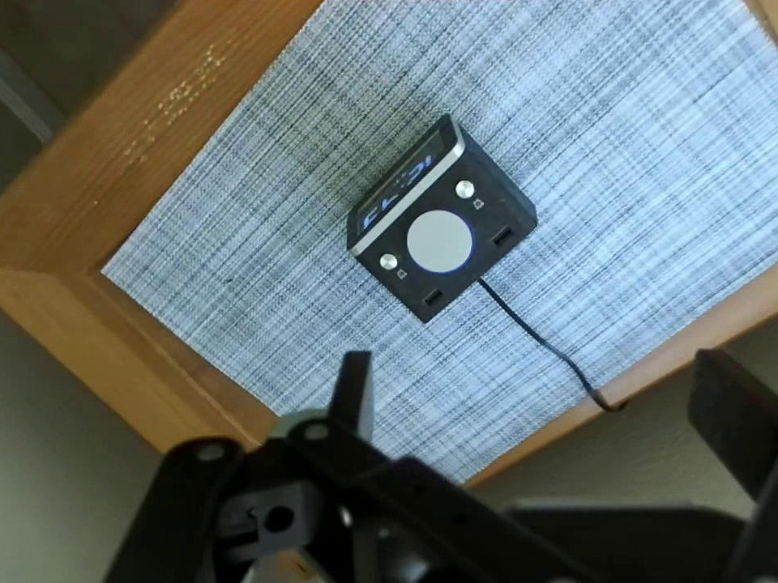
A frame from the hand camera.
| the grey woven placemat near (249, 227) depth value (cm) | 43.0 |
| the alarm clock near (419, 244) - width (cm) | 10.0 |
| the alarm clock near (419, 244) → the grey woven placemat near (249, 227) length (cm) | 14.5 |
